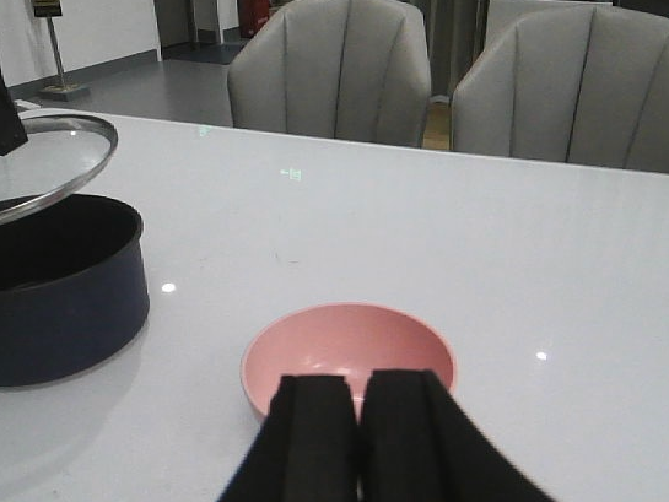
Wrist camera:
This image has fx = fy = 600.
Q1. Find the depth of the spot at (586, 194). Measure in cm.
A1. 76.4

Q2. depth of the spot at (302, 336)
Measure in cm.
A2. 42.5

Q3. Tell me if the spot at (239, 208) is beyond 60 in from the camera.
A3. no

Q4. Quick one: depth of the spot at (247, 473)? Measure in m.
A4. 0.089

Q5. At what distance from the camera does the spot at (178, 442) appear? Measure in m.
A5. 0.401

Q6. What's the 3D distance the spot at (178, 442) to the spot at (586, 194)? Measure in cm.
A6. 59.0

